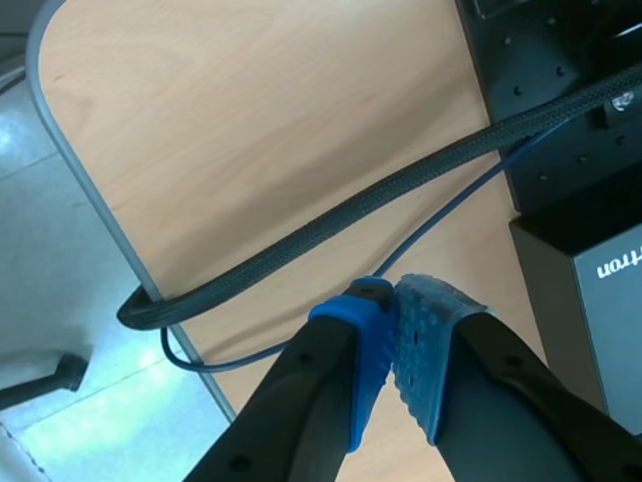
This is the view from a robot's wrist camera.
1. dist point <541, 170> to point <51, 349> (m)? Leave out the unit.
1.105
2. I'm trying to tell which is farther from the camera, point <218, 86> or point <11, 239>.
point <11, 239>
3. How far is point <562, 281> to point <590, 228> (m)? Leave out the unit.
0.036
